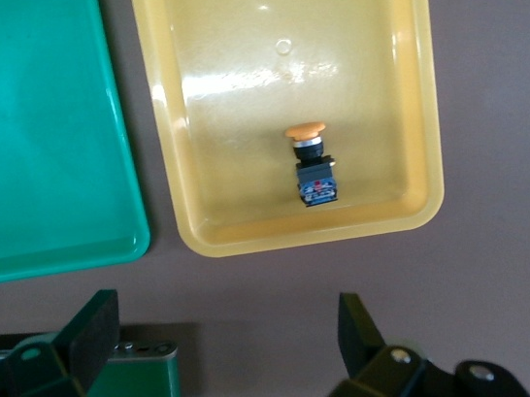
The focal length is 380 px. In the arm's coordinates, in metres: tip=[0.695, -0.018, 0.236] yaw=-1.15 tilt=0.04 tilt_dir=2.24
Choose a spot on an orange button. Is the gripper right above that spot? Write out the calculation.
Orange button: pixel (311, 159)
Going straight down, the gripper lands at: (251, 194)
Error right in the picture ≈ 0.058 m
Error up in the picture ≈ 0.040 m
Picture right, in the arm's axes = (cos(yaw), sin(yaw)) = (cos(-1.15), sin(-1.15)) = (0.408, -0.913)
Picture up, in the arm's axes = (-sin(yaw), cos(yaw)) = (0.913, 0.408)
Move = error right × picture right + error up × picture up = 0.058 × (0.408, -0.913) + 0.040 × (0.913, 0.408) = (0.060, -0.037) m
New position = tip + move = (0.695, -0.018) + (0.060, -0.037) = (0.755, -0.055) m
Distance to move = √(0.060² + (-0.037)²) = 0.070 m
Lined up (within 0.02 m)? 0.070 ≥ 0.02, so no
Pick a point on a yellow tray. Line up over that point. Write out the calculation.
Yellow tray: pixel (400, 77)
Going straight down, the gripper lands at: (251, 194)
Error right in the picture ≈ 0.148 m
Error up in the picture ≈ 0.119 m
Picture right, in the arm's axes = (cos(yaw), sin(yaw)) = (cos(-1.15), sin(-1.15)) = (0.408, -0.913)
Picture up, in the arm's axes = (-sin(yaw), cos(yaw)) = (0.913, 0.408)
Move = error right × picture right + error up × picture up = 0.148 × (0.408, -0.913) + 0.119 × (0.913, 0.408) = (0.169, -0.087) m
New position = tip + move = (0.695, -0.018) + (0.169, -0.087) = (0.864, -0.105) m
Distance to move = √(0.169² + (-0.087)²) = 0.190 m
Lined up before moving (within 0.02 m)? 0.190 ≥ 0.02, so no
